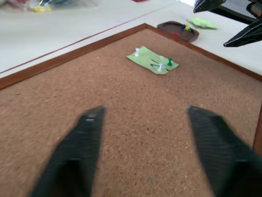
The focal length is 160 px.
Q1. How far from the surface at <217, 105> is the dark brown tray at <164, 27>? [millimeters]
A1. About 253 millimeters.

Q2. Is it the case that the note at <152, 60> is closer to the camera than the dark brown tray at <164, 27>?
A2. Yes.

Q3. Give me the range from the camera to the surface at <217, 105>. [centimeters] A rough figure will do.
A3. About 22 centimeters.

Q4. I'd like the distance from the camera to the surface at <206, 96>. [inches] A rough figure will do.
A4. About 9 inches.

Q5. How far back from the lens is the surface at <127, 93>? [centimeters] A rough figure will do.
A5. About 21 centimeters.

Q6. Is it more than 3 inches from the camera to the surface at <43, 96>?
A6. Yes.

